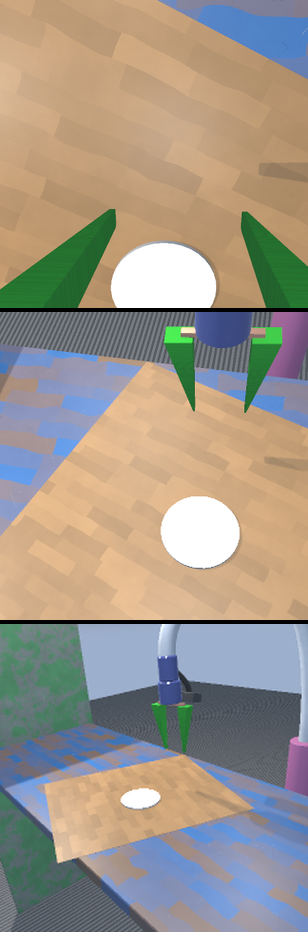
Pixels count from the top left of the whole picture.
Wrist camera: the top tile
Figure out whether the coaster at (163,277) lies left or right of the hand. From what I can see, left.
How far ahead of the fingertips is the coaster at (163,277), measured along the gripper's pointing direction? 3.6 inches or so.
